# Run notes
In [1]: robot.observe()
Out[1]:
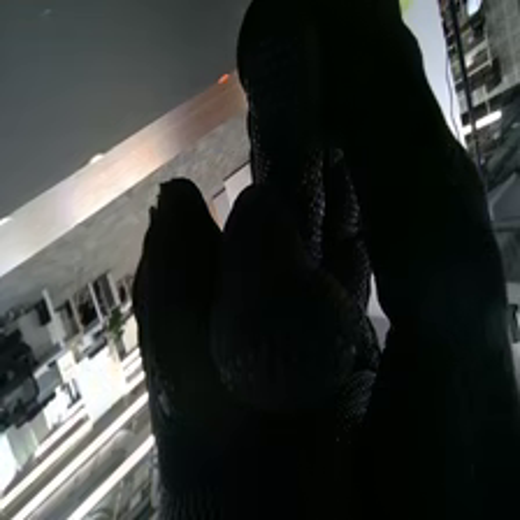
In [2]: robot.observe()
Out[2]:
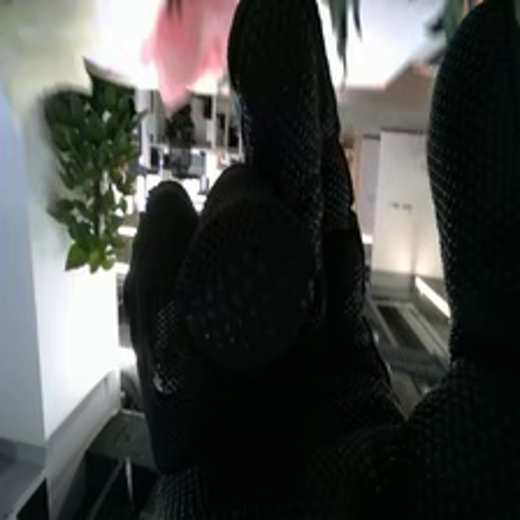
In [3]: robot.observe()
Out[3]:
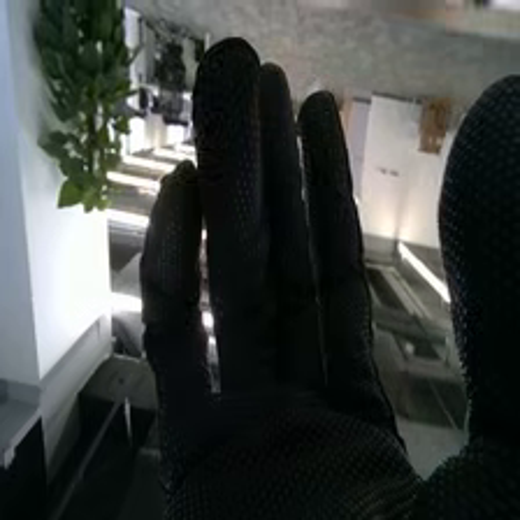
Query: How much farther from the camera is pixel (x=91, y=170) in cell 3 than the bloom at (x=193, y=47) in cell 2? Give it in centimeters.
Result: 213.6
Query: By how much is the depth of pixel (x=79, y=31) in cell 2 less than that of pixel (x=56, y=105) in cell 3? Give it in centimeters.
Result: 190.4
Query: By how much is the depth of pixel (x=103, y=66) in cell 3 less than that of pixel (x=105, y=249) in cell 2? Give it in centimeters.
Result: 35.4
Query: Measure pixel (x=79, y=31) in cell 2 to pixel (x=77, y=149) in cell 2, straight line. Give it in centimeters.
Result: 248.9
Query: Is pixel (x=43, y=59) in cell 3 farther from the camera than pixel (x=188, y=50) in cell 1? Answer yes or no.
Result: Yes
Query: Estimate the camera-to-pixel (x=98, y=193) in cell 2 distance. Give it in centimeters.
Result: 230.0
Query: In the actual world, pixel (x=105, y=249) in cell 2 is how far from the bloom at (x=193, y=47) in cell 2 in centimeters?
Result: 271.0
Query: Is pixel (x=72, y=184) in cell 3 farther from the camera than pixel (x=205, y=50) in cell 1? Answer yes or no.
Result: Yes
